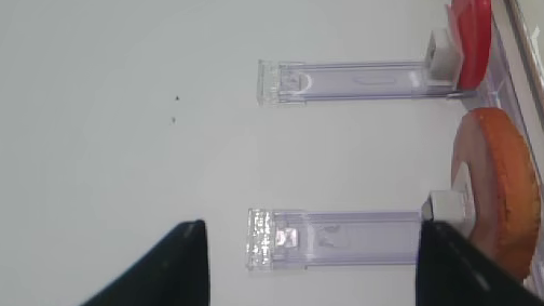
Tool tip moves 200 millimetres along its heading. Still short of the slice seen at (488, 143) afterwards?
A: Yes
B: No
B
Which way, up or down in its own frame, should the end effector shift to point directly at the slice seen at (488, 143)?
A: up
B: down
B
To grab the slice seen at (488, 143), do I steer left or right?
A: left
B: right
B
